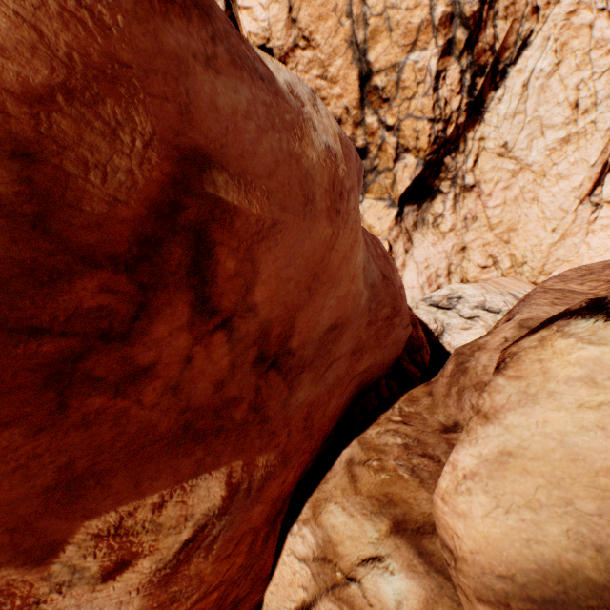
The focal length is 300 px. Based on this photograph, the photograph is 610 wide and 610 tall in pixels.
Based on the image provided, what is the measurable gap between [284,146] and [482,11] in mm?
22943

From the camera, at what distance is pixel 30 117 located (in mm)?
1533

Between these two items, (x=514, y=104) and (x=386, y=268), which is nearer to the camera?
(x=386, y=268)

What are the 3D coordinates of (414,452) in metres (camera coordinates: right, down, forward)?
(2.17, 2.93, 6.06)

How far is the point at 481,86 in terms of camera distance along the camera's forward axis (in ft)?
63.8

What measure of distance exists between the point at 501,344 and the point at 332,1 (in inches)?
834

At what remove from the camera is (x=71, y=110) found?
1613 millimetres

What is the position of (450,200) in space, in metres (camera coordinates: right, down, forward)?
(10.71, -7.69, 22.47)

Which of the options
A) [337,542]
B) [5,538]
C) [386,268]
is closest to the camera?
[5,538]

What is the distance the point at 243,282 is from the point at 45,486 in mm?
2606

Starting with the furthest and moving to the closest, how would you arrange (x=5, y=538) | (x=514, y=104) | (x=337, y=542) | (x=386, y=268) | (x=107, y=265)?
(x=514, y=104), (x=386, y=268), (x=337, y=542), (x=5, y=538), (x=107, y=265)

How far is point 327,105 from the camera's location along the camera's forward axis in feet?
67.9

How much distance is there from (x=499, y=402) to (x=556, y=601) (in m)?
1.81

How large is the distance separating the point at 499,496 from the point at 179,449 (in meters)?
3.60

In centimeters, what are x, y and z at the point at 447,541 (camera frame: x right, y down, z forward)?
(158, 262, 338)

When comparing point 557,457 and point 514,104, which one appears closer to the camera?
point 557,457

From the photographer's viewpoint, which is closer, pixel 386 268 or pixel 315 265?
pixel 315 265

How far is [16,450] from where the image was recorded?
7.64 feet

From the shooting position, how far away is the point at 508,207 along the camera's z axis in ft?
72.3

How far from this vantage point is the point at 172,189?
2115mm

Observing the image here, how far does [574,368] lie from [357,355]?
12.4 ft

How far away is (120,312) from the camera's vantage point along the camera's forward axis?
2277 mm

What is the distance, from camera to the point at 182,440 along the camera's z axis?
12.0ft
